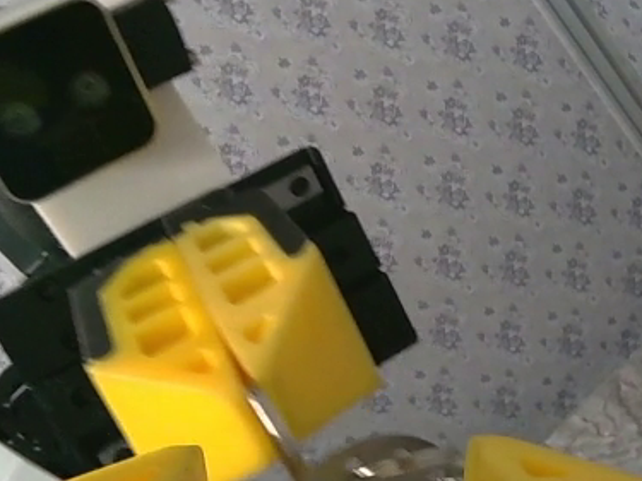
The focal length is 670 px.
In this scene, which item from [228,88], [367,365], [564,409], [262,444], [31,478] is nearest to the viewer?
[262,444]

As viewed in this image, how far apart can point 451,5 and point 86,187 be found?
0.669 meters

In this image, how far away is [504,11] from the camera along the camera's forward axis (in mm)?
773

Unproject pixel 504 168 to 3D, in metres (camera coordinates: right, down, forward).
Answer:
(0.222, -0.087, 0.805)

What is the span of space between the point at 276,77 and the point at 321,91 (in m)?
0.052

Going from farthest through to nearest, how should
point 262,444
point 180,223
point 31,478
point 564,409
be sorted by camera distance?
point 564,409, point 31,478, point 180,223, point 262,444

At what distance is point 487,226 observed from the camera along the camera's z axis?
2.666 ft

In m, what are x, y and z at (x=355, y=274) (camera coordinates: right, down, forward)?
(0.010, 0.010, 0.198)

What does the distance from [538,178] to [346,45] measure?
0.939 feet

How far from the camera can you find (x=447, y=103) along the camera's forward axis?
77.9 centimetres

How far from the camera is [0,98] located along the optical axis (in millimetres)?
159

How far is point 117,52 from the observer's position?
166mm

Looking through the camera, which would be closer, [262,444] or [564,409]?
[262,444]

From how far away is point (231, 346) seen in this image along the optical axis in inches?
4.74

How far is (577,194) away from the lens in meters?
0.827

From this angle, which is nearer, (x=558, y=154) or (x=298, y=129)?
(x=298, y=129)

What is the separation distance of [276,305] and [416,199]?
67.8cm

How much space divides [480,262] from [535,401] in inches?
8.00

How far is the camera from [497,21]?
77.3cm

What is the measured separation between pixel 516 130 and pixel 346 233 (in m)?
0.656

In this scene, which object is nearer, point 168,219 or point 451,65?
point 168,219

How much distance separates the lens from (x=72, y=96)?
0.545ft

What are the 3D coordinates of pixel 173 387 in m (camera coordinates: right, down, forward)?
(-0.026, 0.026, 0.117)
